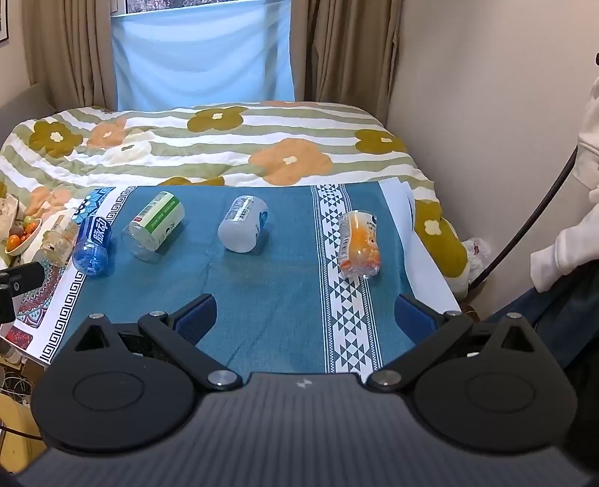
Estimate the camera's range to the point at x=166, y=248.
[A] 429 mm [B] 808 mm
A
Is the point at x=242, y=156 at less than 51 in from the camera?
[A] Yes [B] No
A
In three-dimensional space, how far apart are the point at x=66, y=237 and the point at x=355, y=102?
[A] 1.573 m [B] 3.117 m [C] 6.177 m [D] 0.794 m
A
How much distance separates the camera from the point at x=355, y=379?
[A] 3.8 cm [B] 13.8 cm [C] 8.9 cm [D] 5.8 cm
D
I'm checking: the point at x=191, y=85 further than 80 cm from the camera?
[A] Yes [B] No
A
